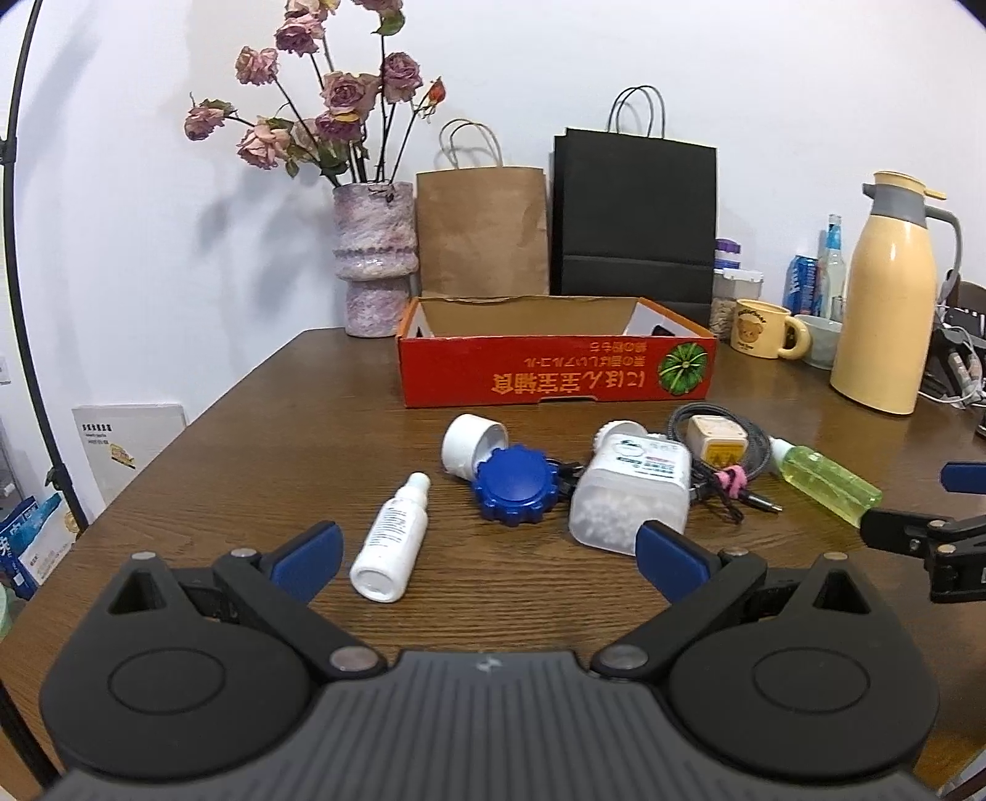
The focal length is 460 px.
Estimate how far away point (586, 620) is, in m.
0.208
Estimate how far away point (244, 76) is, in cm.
45.9
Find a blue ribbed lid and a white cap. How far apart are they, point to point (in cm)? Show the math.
Blue ribbed lid: at (515, 488), depth ≈ 27.8 cm
White cap: at (470, 440), depth ≈ 30.4 cm
Gap across the image ≈ 3.9 cm
Depth gap = 30.4 − 27.8 = 2.6 cm
Total distance = √(gap across the image² + depth gap²) = √(3.9² + 2.6²) = 4.7 cm
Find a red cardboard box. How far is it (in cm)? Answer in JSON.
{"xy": [467, 352], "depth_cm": 42.3}
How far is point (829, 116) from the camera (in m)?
0.621
